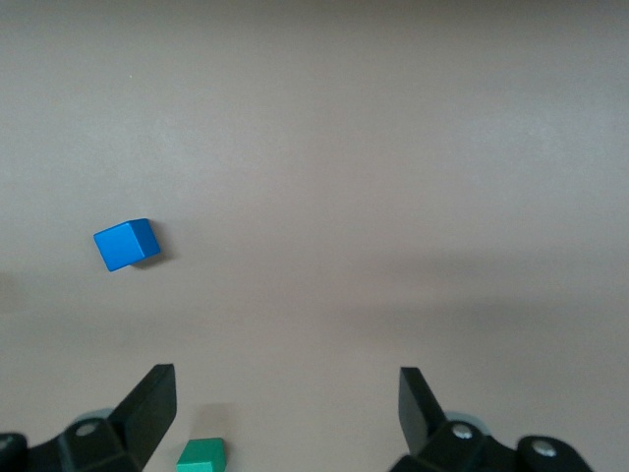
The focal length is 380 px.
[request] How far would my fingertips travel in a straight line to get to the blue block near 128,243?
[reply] 0.367 m.
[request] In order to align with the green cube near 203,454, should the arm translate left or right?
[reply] Left.
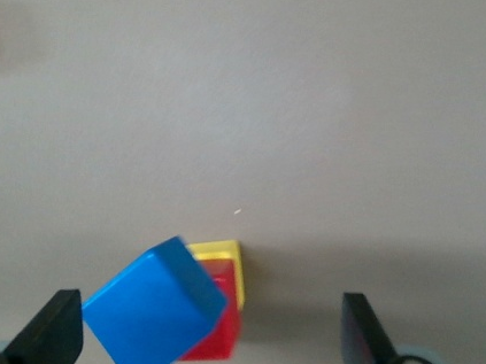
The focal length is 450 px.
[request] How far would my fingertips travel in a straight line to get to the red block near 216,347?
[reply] 0.095 m.
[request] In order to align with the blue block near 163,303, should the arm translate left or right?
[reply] Left.
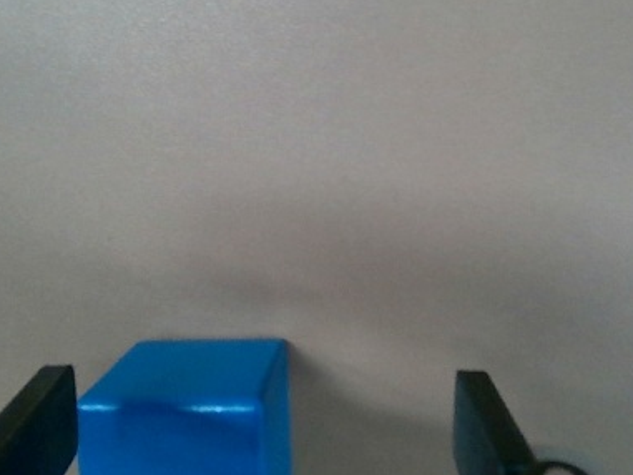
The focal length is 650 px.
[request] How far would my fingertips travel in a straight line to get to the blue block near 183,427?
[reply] 0.024 m.
